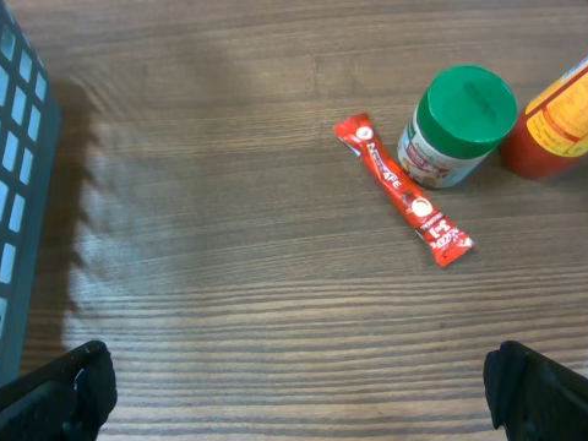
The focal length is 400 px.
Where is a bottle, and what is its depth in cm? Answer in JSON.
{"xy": [578, 110], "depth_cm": 27.4}
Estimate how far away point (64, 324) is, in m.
0.307
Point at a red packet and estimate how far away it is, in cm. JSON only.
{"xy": [447, 240], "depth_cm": 32.4}
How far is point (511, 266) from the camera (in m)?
0.332
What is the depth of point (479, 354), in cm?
30.9
